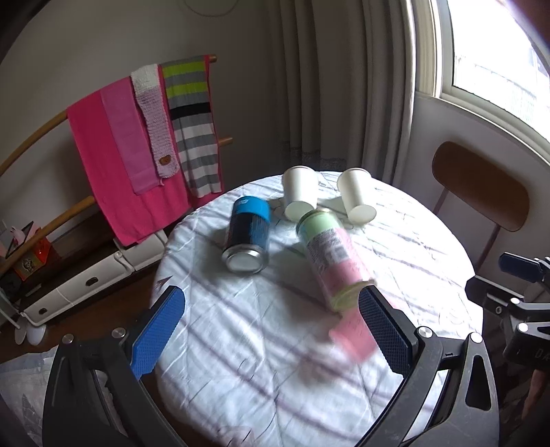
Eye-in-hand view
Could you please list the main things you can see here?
I can see several cups and bottle-like containers on a table, towels on a rail, a curtain, a wooden chair, a window and some black and blue grippers.
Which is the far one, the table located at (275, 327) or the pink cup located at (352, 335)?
table
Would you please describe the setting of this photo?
It is an indoor room with grey walls, a window and a table with a shiny, light-coloured top.
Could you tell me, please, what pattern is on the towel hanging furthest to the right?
Horizontal stripes.
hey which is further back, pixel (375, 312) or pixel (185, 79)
pixel (185, 79)
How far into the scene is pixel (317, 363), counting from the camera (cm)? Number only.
19.6
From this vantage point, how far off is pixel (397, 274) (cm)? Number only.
26.7
